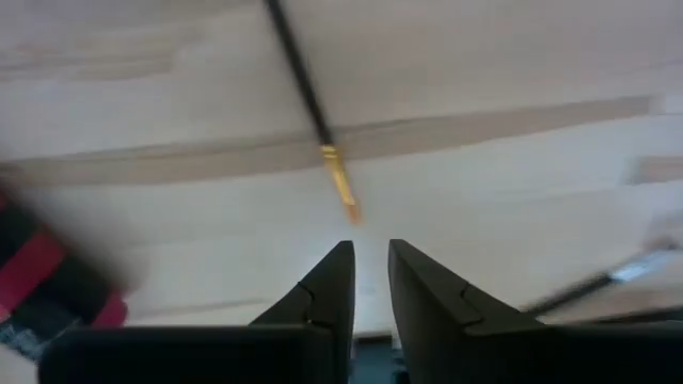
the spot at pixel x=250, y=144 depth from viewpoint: 0.13 m
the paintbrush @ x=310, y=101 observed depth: 0.13 m
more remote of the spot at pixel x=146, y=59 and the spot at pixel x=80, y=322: the spot at pixel x=80, y=322
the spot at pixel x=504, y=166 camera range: 0.15 m
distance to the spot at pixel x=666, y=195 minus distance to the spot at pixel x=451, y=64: 0.05 m
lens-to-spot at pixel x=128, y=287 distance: 0.16 m
